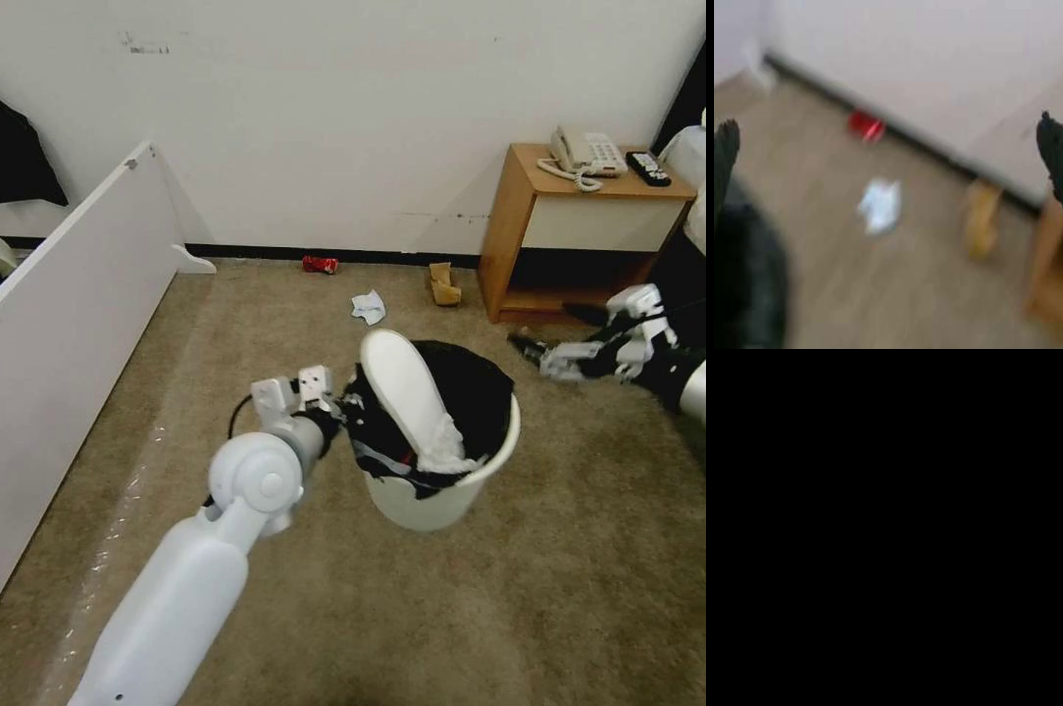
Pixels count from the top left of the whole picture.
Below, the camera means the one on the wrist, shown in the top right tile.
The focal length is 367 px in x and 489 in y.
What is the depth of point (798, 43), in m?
1.354
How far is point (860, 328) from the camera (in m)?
0.764
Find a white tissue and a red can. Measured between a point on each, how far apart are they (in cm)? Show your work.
White tissue: pixel (880, 206), depth ≈ 99.5 cm
Red can: pixel (865, 127), depth ≈ 120.9 cm
Offset in the image plane ≈ 17.0 cm
Depth offset = 120.9 − 99.5 = 21.4 cm
Straight-line distance = √(offset in the image plane² + depth offset²) = √(17.0² + 21.4²) = 27.3 cm
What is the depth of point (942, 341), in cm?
77.3
